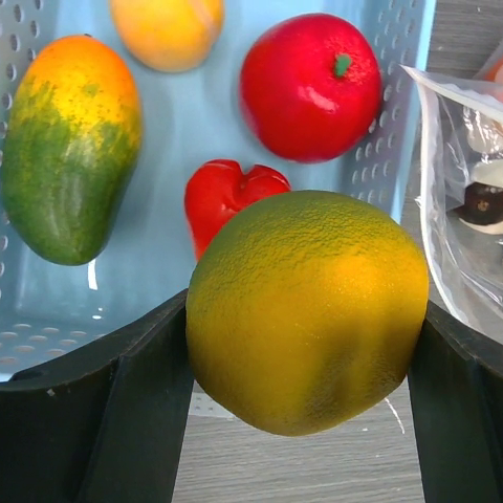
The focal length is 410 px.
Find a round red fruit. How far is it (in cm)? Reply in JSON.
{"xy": [310, 79], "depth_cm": 20.1}
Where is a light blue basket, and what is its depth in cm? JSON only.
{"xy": [36, 309], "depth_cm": 24.2}
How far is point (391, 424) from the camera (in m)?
0.30
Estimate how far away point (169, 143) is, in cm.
25.8
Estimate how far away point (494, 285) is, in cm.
31.2
